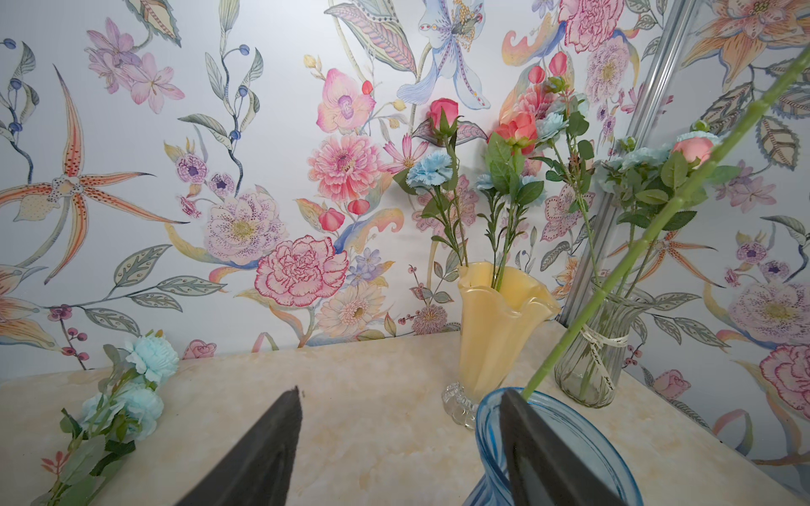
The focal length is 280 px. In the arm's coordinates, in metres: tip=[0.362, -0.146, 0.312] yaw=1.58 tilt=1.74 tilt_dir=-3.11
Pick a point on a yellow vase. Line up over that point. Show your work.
Yellow vase: pixel (495, 332)
Spot straight below the gripper: below the image
Error right in the image ≈ 0.147 m
Error up in the image ≈ 0.256 m
Image right, in the arm's axes = (cos(yaw), sin(yaw)) = (cos(1.58), sin(1.58)) = (-0.009, 1.000)
Image up, in the arm's axes = (-sin(yaw), cos(yaw)) = (-1.000, -0.009)
Move = error right × image right + error up × image up = 0.147 × (-0.009, 1.000) + 0.256 × (-1.000, -0.009) = (-0.257, 0.145) m
New position = tip + move = (0.362, -0.146) + (-0.257, 0.145) = (0.105, -0.001) m
Length of the move = √((-0.257)² + 0.145²) = 0.295 m
Lined up to begin with (within 0.02 m)? 0.295 ≥ 0.02, so no
